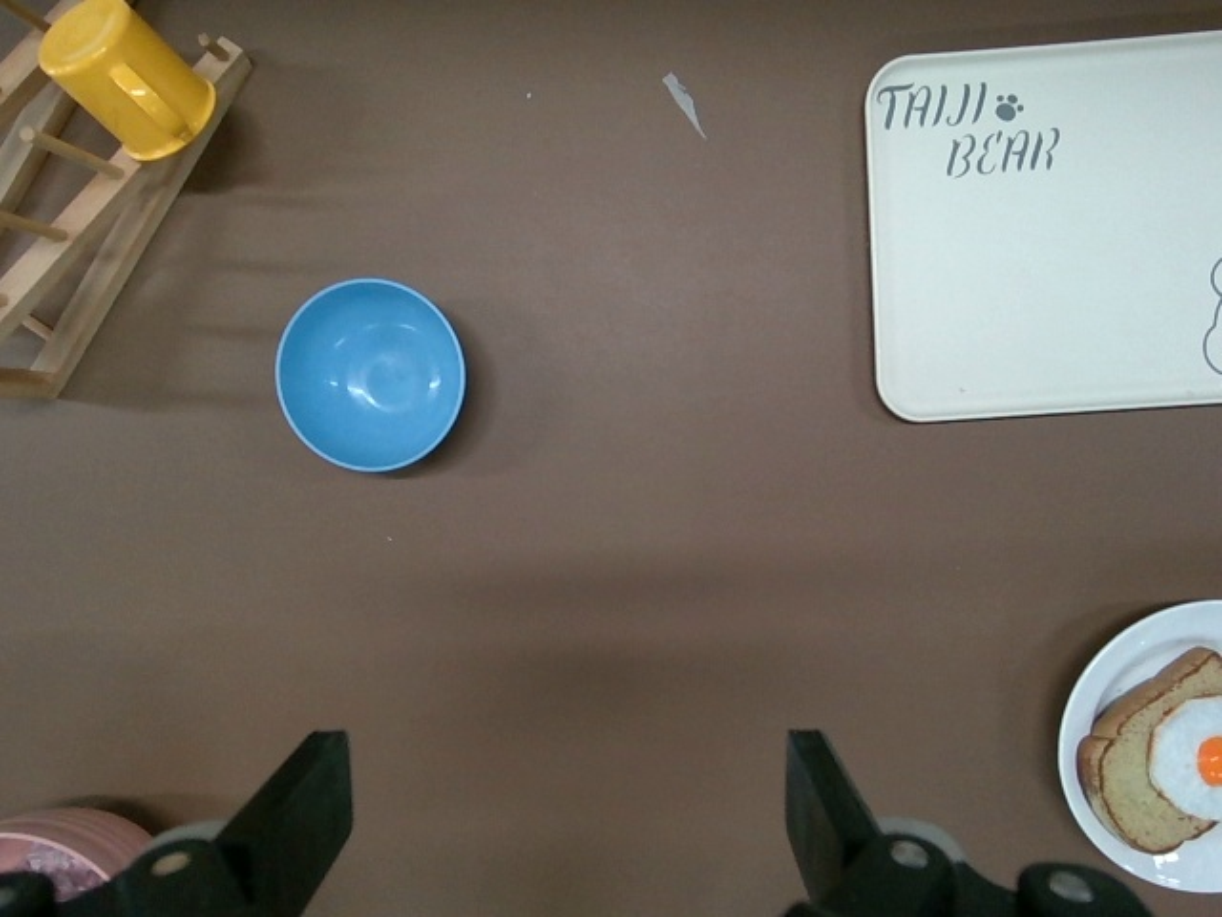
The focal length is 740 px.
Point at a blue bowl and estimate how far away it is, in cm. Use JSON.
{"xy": [371, 371], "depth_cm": 55.9}
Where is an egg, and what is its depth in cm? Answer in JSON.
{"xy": [1186, 744], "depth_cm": 53.4}
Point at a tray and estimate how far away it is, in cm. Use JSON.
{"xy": [1045, 190], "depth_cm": 54.4}
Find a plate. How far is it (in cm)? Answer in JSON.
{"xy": [1138, 650], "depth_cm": 54.7}
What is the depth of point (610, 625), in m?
0.576
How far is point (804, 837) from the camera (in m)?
0.133
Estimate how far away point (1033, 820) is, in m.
0.578
